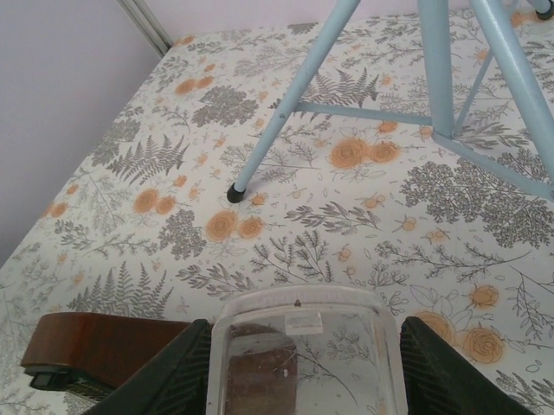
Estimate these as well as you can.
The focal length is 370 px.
distance the brown metronome at column 99, row 345 to the surface at column 341, row 367: 13.0 cm
Euclidean the surface at column 122, row 364–the surface at column 507, row 373: 25.7 cm
far object the surface at column 396, row 105 vs the brown metronome at column 99, row 345: the surface at column 396, row 105
the surface at column 528, row 335 distance from lens: 26.3 cm
distance camera to the surface at column 280, row 264: 38.7 cm
